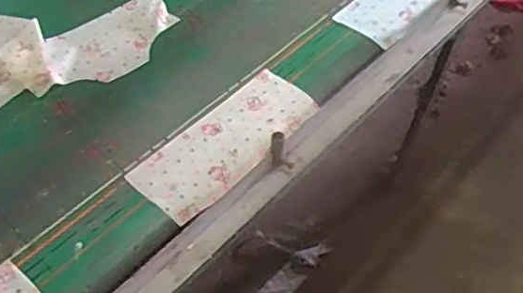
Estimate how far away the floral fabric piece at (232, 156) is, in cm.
86.7
